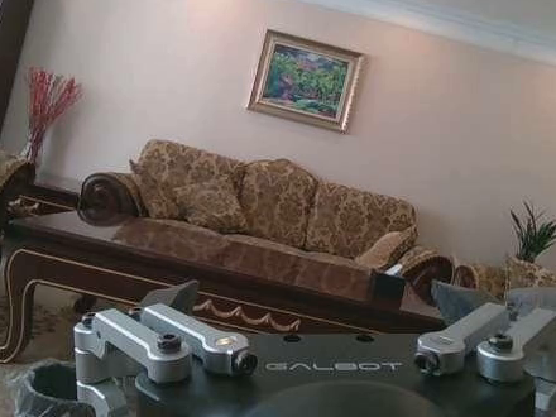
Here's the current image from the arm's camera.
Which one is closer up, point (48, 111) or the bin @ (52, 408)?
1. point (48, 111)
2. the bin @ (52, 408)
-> 2
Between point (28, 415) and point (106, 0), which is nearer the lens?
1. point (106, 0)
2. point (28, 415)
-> 2
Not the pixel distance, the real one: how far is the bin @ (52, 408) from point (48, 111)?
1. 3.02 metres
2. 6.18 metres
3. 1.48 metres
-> 1
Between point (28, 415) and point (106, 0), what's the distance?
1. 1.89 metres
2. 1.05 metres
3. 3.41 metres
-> 3
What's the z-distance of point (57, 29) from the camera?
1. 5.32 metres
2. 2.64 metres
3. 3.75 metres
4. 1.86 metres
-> 3
